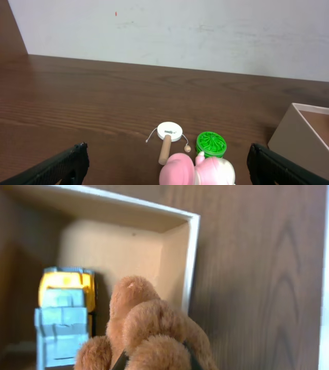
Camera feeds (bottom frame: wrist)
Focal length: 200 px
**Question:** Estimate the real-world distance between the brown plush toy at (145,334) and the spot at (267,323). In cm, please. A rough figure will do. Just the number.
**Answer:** 36

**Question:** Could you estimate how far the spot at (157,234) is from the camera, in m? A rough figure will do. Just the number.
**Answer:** 0.29

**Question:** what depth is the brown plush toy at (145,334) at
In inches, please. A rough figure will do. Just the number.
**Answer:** 3

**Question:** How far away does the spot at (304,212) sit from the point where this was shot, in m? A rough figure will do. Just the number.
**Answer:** 0.39

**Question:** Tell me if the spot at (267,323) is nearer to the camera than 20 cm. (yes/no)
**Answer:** No

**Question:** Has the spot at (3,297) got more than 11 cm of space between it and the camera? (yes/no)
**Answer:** Yes

